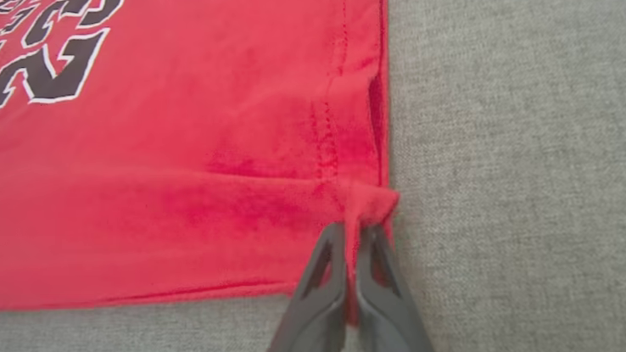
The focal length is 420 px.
The distance from the camera to point (426, 7) is 15.0 cm.
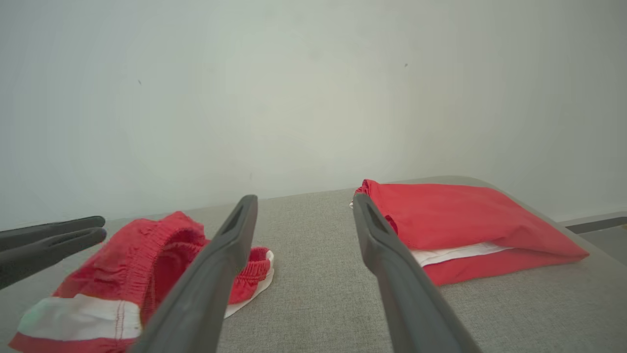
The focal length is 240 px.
The distance from the camera to point (309, 188) is 60.6 cm.
